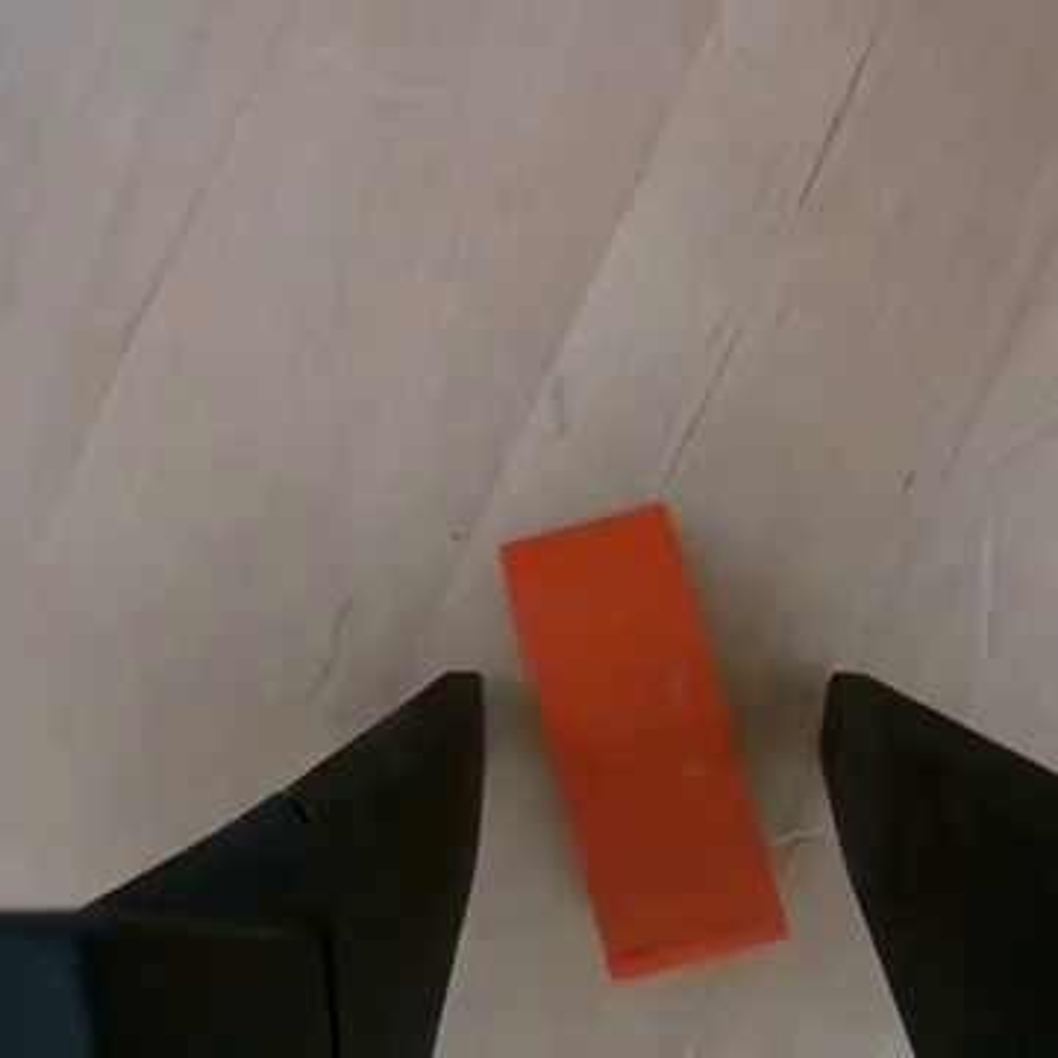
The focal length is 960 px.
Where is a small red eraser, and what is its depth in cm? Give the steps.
Pixel: (636, 733)
Opposite edges: (582, 524), (701, 961)
Apparent size = √((701 − 582)² + (961 − 524)²) = 453 px
Real size ≈ 4.6 cm
Depth = focal length × real size / apparent size = 960 × 4.6 / 453 = 9.7 cm
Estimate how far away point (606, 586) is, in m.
0.100
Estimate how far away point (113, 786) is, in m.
0.107
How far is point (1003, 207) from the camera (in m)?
0.106
